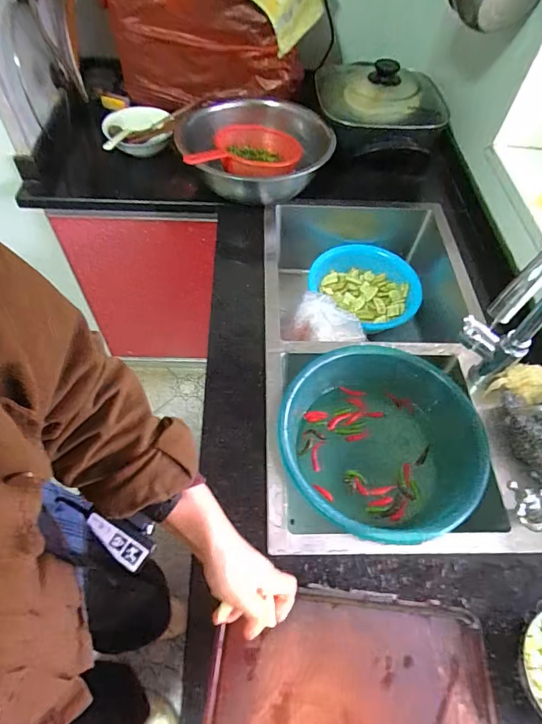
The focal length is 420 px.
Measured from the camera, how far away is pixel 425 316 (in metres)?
1.09

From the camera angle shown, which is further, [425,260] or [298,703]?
[425,260]

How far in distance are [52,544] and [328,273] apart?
816mm

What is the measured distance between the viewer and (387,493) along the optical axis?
669 millimetres

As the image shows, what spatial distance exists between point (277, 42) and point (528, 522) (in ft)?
3.36

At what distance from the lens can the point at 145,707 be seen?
101.9 centimetres

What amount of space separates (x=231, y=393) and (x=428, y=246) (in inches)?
25.79

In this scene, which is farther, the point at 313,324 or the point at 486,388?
the point at 313,324

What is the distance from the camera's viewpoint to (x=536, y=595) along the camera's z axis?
536mm

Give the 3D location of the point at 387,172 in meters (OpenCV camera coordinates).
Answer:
(0.269, -0.436, 0.977)

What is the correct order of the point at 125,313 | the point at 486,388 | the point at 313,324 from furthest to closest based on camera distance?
the point at 125,313
the point at 313,324
the point at 486,388

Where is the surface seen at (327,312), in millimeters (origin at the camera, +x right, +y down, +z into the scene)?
(110, -96, 823)

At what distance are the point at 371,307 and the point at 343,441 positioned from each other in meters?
0.37

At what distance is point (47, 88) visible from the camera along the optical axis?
3.226 feet

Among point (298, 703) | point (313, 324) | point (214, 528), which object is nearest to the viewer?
point (214, 528)

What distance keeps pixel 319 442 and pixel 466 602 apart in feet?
0.97

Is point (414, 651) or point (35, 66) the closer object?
point (414, 651)

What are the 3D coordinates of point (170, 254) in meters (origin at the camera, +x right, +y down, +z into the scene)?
(-0.268, -0.284, 1.123)

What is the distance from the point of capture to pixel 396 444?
71.3 cm

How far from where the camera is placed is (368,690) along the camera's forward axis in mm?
451

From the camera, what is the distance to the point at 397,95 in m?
0.96

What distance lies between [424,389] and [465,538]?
25.1 centimetres

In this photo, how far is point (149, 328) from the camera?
135.6 centimetres
